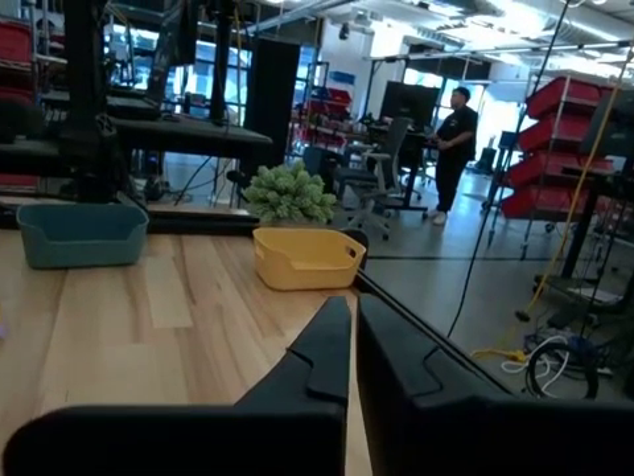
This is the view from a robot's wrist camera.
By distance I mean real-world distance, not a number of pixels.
Going straight from the spot at (482,324) to the spot at (374,168) covers 1.7 m.
Going straight from the spot at (103,154) to the spot at (193,353) covers 0.4 m.
Going straight from the spot at (366,165) to the spot at (407,284) covers 1.3 m.
The camera is separated from the spot at (366,165) by 3.8 m.
